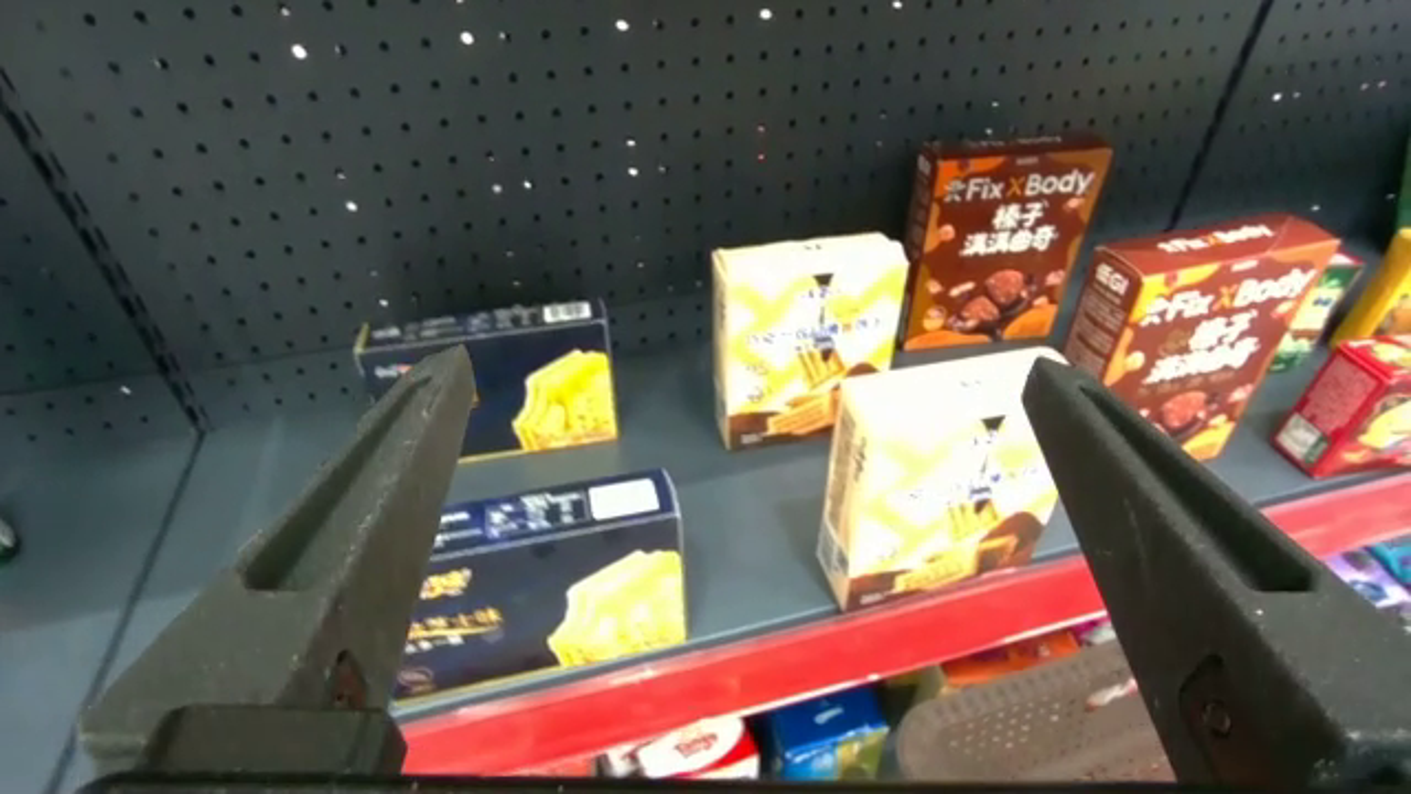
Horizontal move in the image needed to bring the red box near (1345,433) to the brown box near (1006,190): left.
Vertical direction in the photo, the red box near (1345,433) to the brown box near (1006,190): up.
